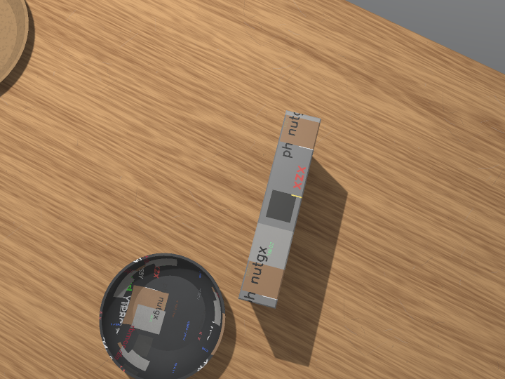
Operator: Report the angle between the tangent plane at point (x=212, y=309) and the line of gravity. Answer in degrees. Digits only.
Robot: 47
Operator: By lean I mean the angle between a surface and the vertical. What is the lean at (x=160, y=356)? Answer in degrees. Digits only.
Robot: 50
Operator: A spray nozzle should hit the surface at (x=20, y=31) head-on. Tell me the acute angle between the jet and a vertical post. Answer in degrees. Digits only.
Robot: 35
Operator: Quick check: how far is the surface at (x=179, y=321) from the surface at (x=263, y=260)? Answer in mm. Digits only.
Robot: 117
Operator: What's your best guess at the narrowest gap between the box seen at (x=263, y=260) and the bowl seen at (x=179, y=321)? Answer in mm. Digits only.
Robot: 15
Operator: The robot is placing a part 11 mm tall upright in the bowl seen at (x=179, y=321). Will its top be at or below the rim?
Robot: yes
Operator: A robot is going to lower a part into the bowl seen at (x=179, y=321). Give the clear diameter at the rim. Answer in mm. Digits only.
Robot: 90
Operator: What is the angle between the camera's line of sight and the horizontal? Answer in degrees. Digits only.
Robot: 81
